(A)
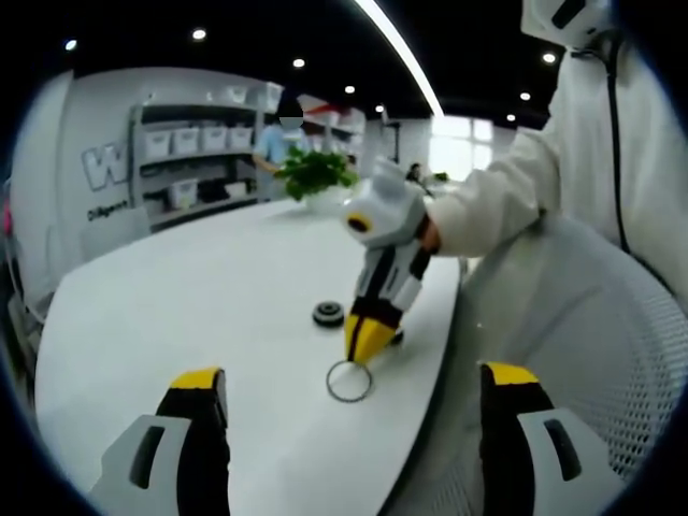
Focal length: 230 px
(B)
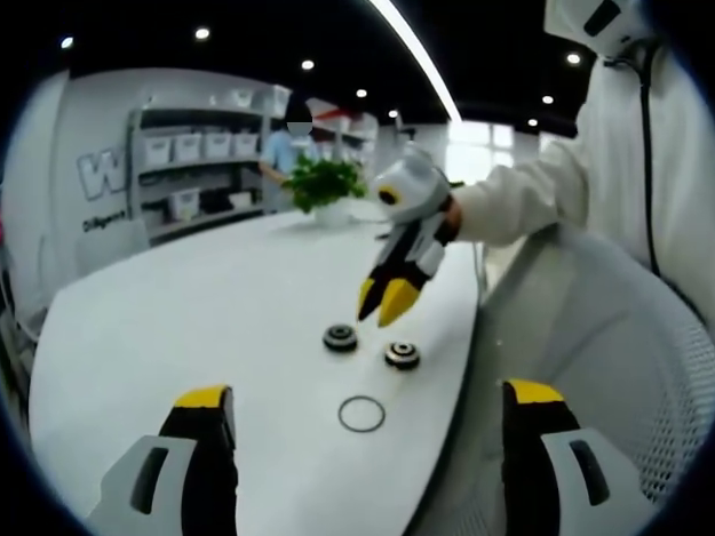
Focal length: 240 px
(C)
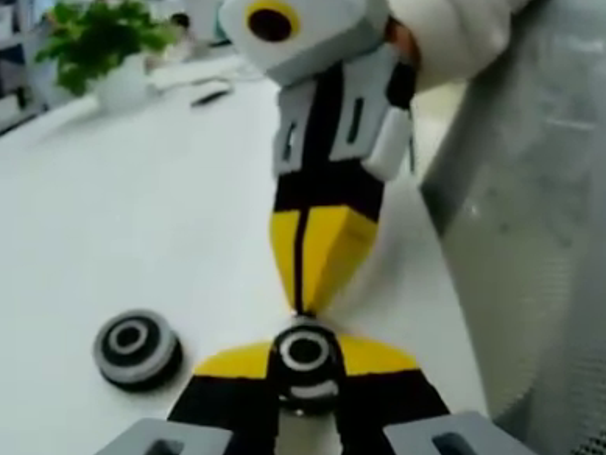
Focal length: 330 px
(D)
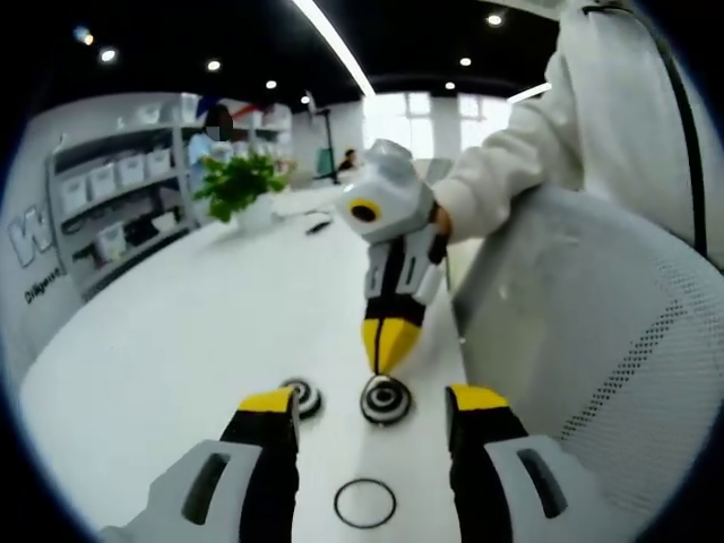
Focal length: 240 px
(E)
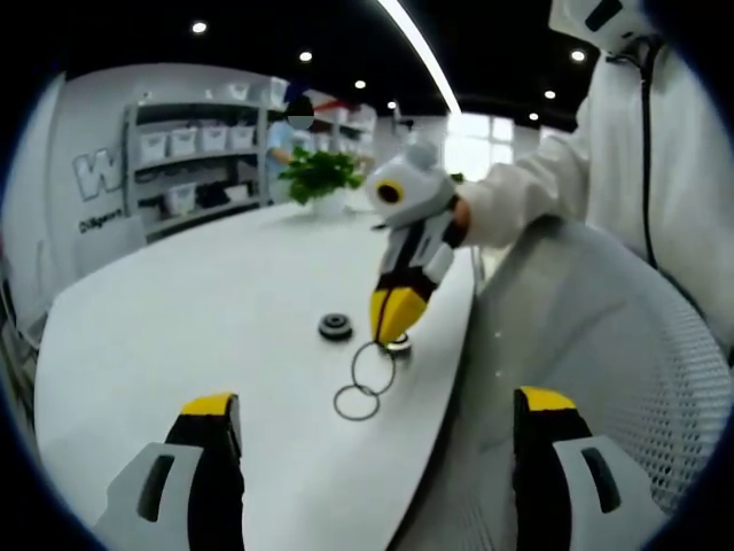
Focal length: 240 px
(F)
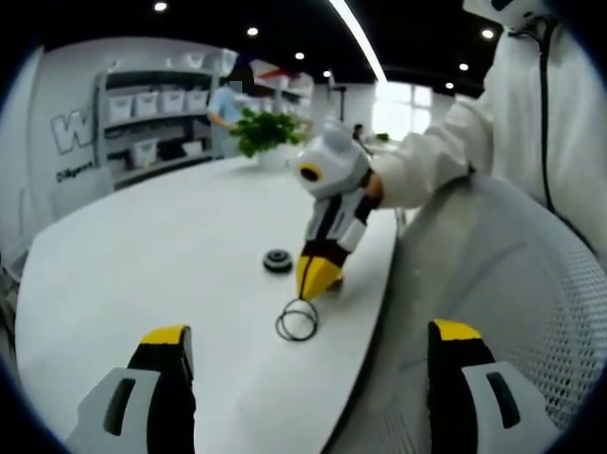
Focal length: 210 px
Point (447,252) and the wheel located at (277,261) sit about 9.3 inches from each other.
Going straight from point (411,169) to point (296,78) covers 180.1 inches.
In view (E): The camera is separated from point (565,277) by 7.7 inches.
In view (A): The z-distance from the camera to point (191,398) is 2.5 inches.
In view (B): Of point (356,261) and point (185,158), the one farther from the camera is point (185,158).
